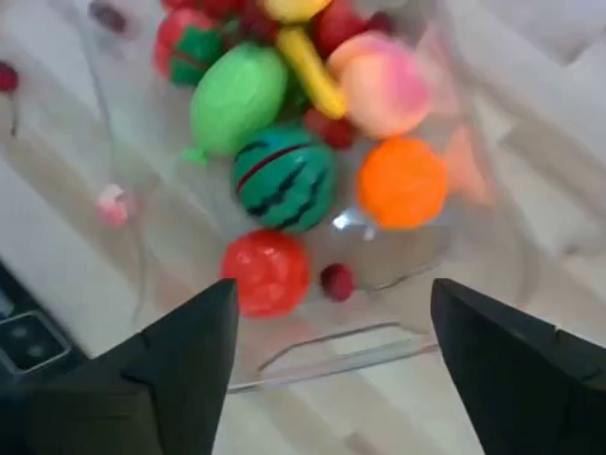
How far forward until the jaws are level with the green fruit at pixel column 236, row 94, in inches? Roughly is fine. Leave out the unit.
6
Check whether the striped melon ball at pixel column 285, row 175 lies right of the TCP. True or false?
False
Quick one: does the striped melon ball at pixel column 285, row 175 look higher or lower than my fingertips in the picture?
Higher
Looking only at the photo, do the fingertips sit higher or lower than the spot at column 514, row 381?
Higher
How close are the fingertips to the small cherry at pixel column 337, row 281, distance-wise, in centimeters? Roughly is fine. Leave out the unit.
14
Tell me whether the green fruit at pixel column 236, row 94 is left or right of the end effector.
left
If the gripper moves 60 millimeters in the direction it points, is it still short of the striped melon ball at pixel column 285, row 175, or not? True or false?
True
